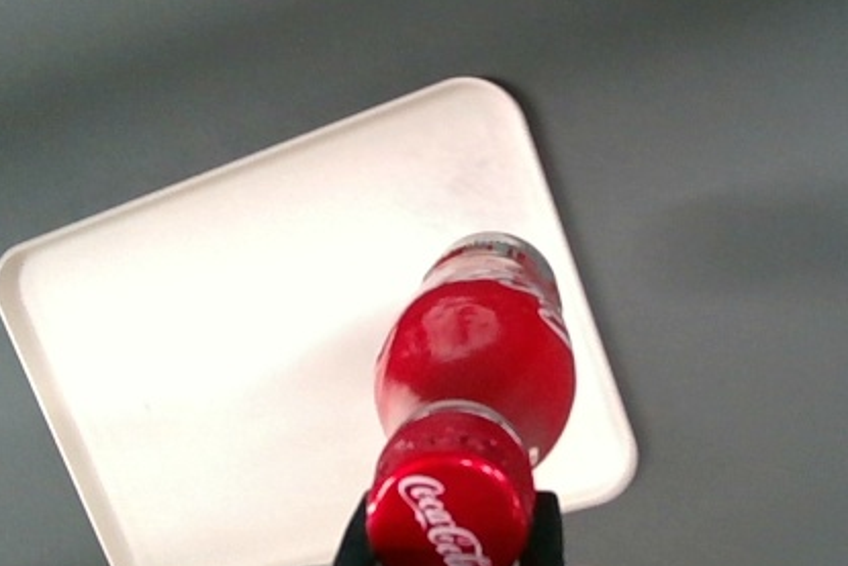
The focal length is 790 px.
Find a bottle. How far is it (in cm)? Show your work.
Location: (477, 362)
Edge pixels: (379, 408), (567, 419)
Size in the image = sqrt((567 - 379)^2 + (419 - 408)^2) = 188 px
True size ≈ 4.3 cm
Distance from the camera = focal length * true size / size in the image = 790 * 4.3 / 188 = 18.1 cm
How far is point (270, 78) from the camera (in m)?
0.47
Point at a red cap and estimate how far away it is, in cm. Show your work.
Location: (450, 509)
Edge pixels: (377, 480), (530, 518)
Size in the image = sqrt((530 - 377)^2 + (518 - 480)^2) = 158 px
True size ≈ 2.4 cm
Distance from the camera = focal length * true size / size in the image = 790 * 2.4 / 158 = 12.0 cm
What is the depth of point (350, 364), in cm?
49.2
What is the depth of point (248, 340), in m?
0.50
